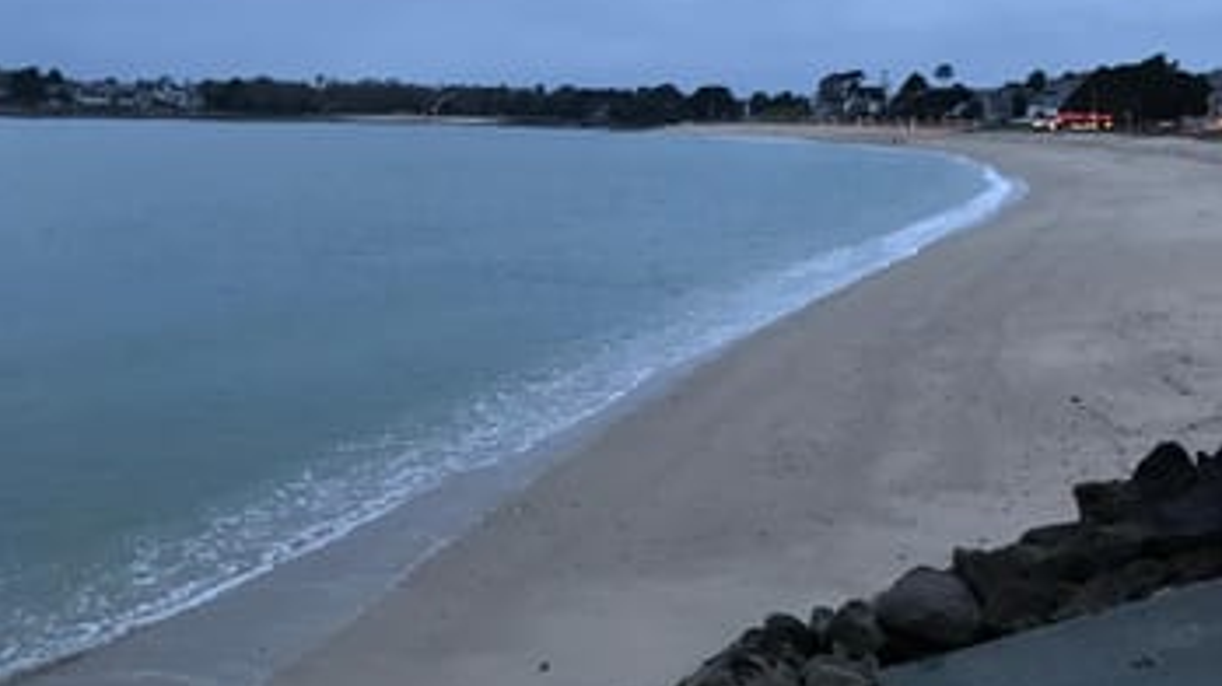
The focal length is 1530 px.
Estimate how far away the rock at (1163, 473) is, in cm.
680.7
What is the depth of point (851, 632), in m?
5.684
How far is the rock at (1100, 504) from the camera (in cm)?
679.3
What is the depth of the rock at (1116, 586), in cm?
569.5
